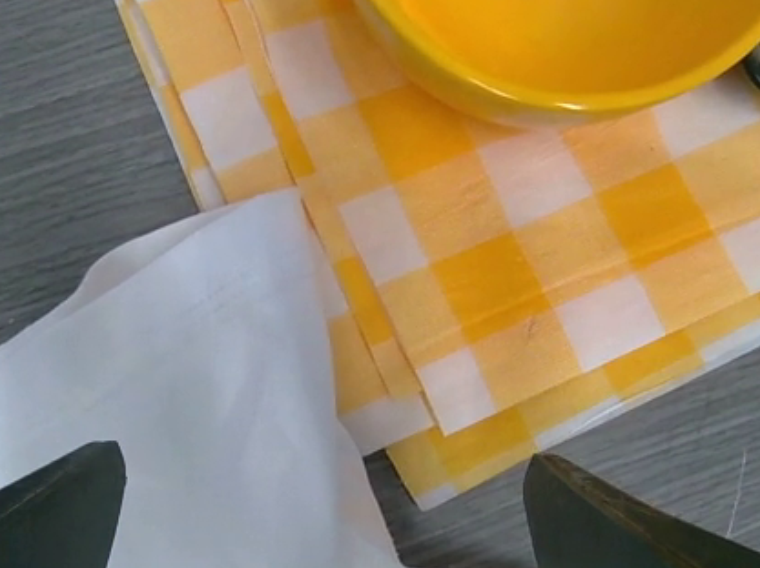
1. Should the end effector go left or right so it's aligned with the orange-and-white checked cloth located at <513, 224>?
right
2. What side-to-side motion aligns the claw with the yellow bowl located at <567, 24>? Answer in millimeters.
67 millimeters right
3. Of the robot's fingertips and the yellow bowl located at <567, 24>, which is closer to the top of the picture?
the yellow bowl located at <567, 24>
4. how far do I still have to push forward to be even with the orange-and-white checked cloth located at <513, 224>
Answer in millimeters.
82 millimeters
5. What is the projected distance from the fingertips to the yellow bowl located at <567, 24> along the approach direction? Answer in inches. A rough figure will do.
5 inches
